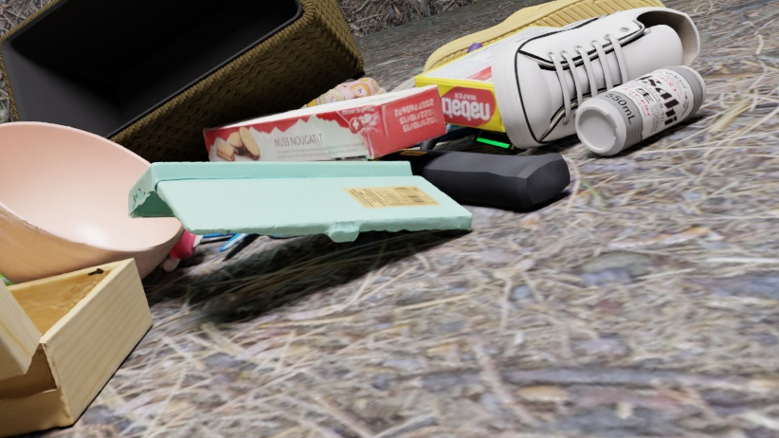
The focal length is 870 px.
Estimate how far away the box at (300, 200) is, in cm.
55.0
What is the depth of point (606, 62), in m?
0.67
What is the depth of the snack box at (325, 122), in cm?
72.7
